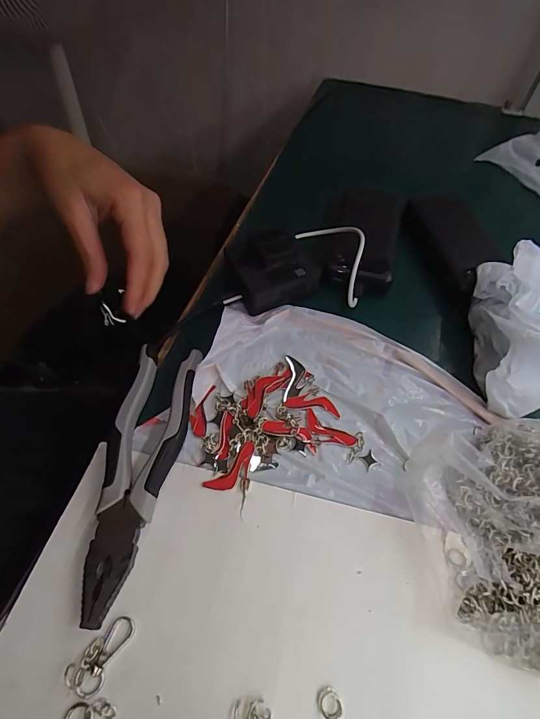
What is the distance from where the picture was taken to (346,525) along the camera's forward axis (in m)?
0.263

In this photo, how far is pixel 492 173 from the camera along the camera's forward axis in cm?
55.4

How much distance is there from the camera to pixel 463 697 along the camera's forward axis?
21.3cm

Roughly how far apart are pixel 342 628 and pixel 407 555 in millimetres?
63

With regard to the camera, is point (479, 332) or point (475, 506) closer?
point (475, 506)

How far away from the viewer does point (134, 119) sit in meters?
1.084

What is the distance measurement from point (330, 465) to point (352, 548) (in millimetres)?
59

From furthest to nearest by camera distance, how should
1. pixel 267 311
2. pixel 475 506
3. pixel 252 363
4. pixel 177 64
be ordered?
1. pixel 177 64
2. pixel 267 311
3. pixel 252 363
4. pixel 475 506

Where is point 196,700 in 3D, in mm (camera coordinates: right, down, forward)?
(-42, 193, 210)

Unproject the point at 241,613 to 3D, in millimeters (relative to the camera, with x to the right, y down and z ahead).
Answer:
(-18, 160, 234)

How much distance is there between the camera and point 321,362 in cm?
33.8

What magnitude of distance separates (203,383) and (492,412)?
24.1 cm

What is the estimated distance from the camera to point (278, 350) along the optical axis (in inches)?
13.46

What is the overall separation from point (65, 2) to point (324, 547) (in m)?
1.180

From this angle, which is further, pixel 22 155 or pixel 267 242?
pixel 267 242

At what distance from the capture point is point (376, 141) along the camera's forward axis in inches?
36.00

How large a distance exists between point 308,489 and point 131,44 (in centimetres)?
122.5

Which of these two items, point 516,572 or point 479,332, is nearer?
point 516,572

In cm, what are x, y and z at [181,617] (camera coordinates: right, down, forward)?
(-5.5, 16.1, 23.1)

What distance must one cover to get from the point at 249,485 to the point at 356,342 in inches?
6.37

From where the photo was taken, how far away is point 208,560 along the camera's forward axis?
0.250 m

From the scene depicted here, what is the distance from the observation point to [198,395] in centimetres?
30.4

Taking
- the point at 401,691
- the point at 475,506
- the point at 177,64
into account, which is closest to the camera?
the point at 401,691
